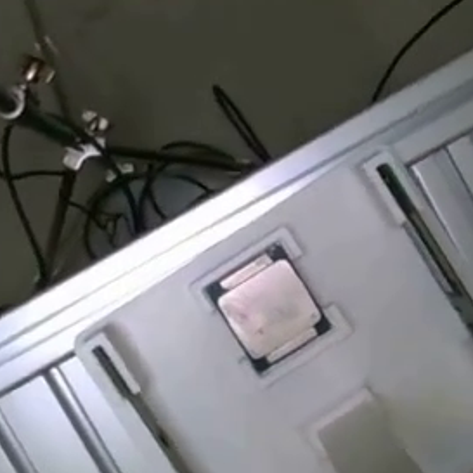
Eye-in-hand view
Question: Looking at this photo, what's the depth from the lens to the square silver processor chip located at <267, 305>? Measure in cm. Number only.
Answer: 34.5

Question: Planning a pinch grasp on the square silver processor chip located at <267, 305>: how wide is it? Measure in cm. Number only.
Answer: 4.3

